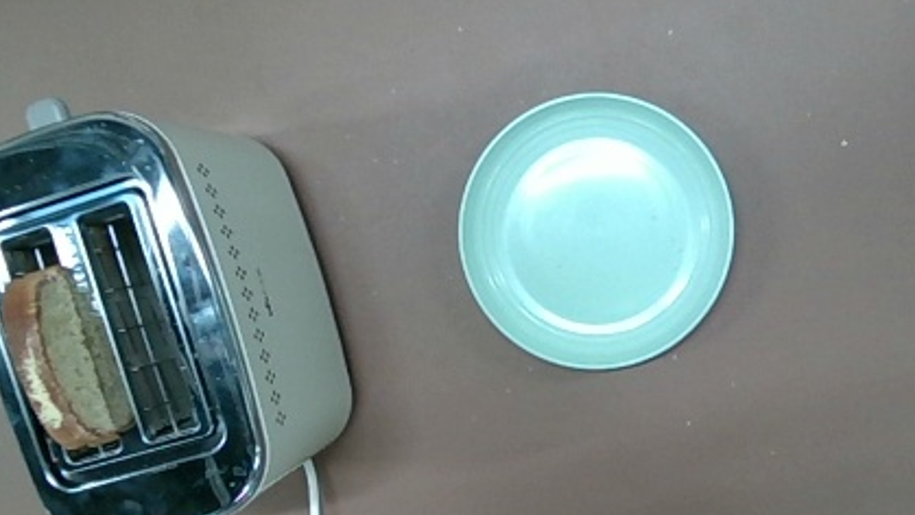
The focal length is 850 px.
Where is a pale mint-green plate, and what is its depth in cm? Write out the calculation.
Location: (597, 217)
Edges: (459, 231), (732, 231)
Span in the image = 732 - 459 = 273 px
Actual span ≈ 19.7 cm
Distance from the camera = focal length * actual span / span in the image = 850 * 19.7 / 273 = 61.3 cm
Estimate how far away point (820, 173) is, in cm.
61.1
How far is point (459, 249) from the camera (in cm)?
62.2
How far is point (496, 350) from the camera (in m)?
0.651
